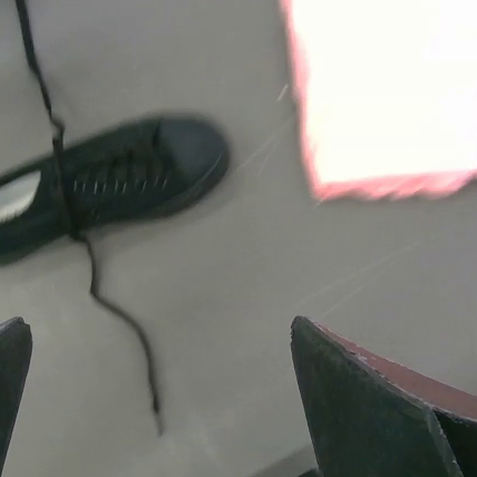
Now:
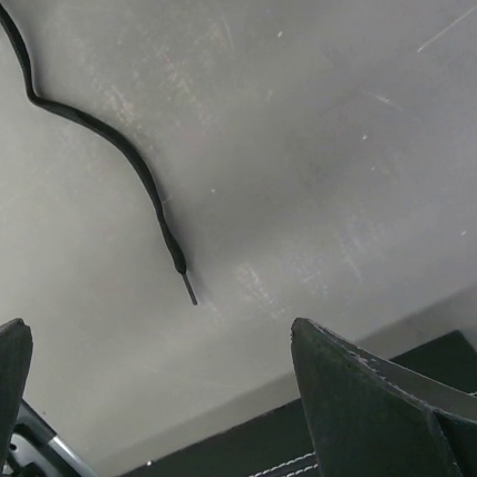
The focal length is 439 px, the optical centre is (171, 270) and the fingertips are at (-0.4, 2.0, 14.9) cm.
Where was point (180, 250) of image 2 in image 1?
[155, 395]
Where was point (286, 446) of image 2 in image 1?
out of view
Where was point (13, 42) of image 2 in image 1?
[92, 267]
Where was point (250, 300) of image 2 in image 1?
[195, 438]
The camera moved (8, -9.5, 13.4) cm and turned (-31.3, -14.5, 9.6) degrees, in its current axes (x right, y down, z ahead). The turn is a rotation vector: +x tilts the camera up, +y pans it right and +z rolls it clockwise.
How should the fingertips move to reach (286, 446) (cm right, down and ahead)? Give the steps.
Match in image 1: out of view, so can't triangulate
Estimated depth: about 23.0 cm
Right of the camera = (x - centre x) * depth / focal length = (286 - 171) * 23.0 / 439 = 6.0 cm
Down from the camera = (y - centre y) * depth / focal length = (446 - 270) * 23.0 / 439 = 9.2 cm
Offset = (right, down, depth) - fingertips = (6.0, 9.2, 23.0) - (-0.4, 2.0, 14.9) = (6.4, 7.2, 8.1) cm
If I closed now, would that point be between the fingertips? no
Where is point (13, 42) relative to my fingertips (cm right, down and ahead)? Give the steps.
Match in image 1: (92, 267)
Lens distortion: small
Without the rotation = (92, 267) rotated by (31.3, 14.5, -9.6) degrees = (181, 7)
Disparity in x = 181 - 13 = 168 px
Pixels from centre = 181 - 171 = 10 px
Depth = (focal length * move right - pixels from centre * move ahead) / disparity = (439 * 8 - 10 * 13.4) / 168 = (3512 - 134) / 168 = 3378 / 168 = 20.1 cm
Right of the camera: about -7.3 cm
Down from the camera: about -10.6 cm
Offset = (right, down, depth) - fingertips = (-7.3, -10.6, 20.1) - (-0.4, 2.0, 14.9) = (-6.9, -12.6, 5.2) cm
If I closed now, would that point be between the fingertips? no
